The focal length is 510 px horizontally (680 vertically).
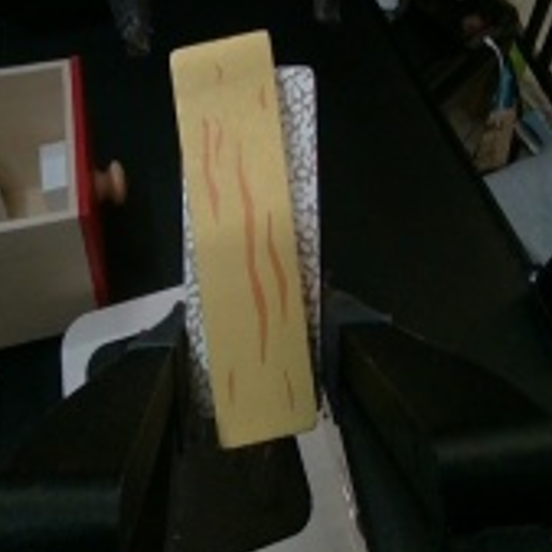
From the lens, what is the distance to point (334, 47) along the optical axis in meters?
0.503

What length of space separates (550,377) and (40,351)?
34.5cm

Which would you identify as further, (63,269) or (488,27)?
(488,27)

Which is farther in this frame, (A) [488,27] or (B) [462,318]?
(A) [488,27]

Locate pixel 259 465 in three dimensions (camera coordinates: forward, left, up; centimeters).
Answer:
(29.3, 1.0, -8.0)

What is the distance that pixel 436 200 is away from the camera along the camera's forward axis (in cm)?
41.9

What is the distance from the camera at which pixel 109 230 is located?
0.393 meters

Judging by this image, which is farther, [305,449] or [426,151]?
[426,151]

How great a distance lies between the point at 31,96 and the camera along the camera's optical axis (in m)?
0.342

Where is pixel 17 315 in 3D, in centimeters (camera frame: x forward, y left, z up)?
(31.8, 16.5, -1.9)

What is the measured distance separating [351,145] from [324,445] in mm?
217

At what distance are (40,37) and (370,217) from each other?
0.358m

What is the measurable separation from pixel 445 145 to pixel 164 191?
24.2cm

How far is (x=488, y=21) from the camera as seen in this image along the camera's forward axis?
3.352ft

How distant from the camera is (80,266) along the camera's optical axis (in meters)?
0.307

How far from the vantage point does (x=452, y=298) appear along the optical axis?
37.8 centimetres

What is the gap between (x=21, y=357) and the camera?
0.342m

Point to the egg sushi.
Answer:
(249,236)
